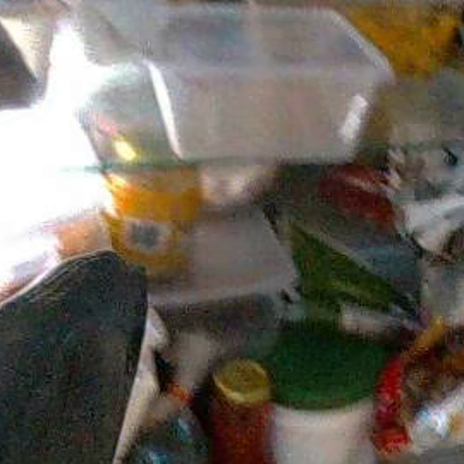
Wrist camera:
(1) please estimate depth for the gold lid at (243,384)
(in metres) A rough figure will do.
Solution: 0.44 meters
(2) Judging by the image, how wide do you think the gold lid at (243,384) is in metres? A rough figure will do.
Solution: 0.03 meters
(3) Do you know how wide the green lid at (323,368) is in metres? A rough figure will do.
Solution: 0.08 meters
(4) Estimate how far from the lens the green lid at (323,368) is. (in metres) A rough figure will do.
Solution: 0.48 meters
